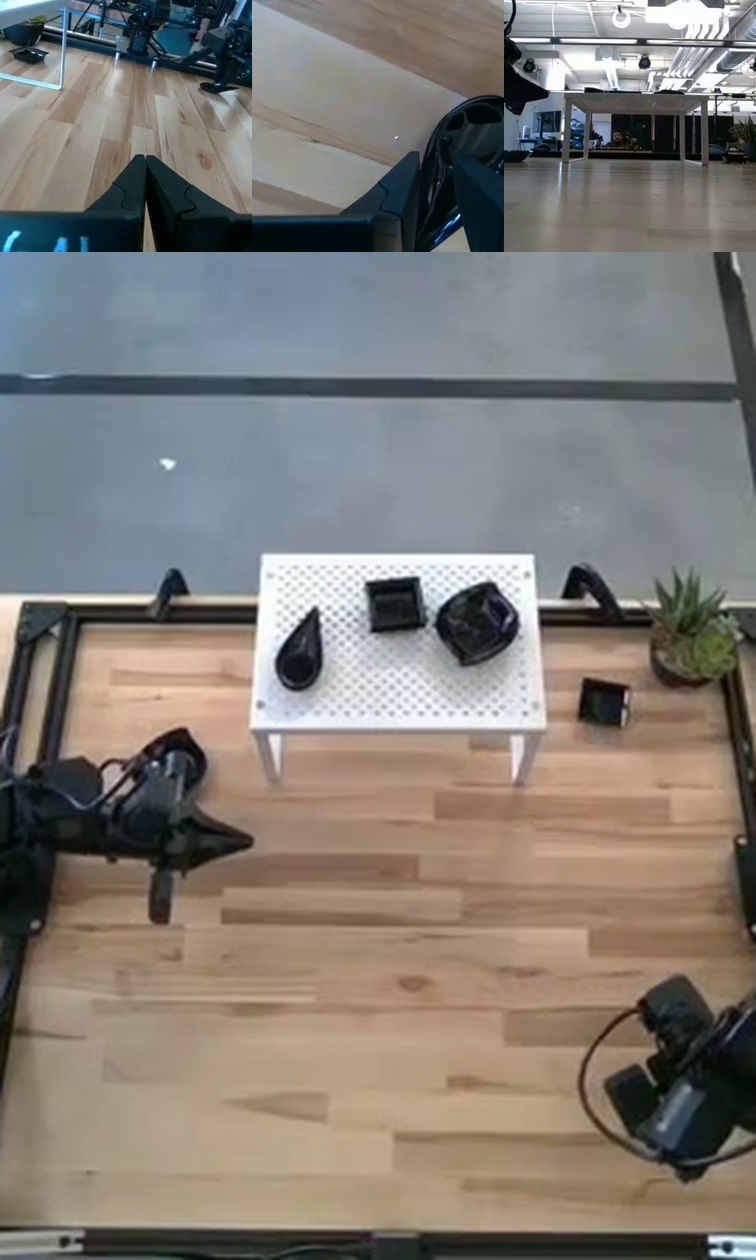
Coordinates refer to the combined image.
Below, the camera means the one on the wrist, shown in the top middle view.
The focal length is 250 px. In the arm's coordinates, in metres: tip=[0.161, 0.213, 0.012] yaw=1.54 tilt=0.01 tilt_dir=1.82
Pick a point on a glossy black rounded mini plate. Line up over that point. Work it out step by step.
Glossy black rounded mini plate: pixel (481, 129)
Spot straight below the gripper: (436, 145)
Offset right in the picture ≈ 0.024 m
Offset up in the picture ≈ 0.006 m
Picture right, in the arm's axes = (cos(yaw), sin(yaw)) = (cos(1.54), sin(1.54)) = (0.031, 1.000)
Picture up, in the arm's axes = (-sin(yaw), cos(yaw)) = (-1.000, 0.031)
Move = offset right × picture right + offset up × picture up = 0.024 × (0.031, 1.000) + 0.006 × (-1.000, 0.031) = (-0.005, 0.024) m
Goal = tip + move = (0.161, 0.213) + (-0.005, 0.024) = (0.156, 0.237) m
Distance to move = √((-0.005)² + 0.024²) = 0.025 m
Already lined up (within 0.02 m)? 0.025 ≥ 0.02, so no
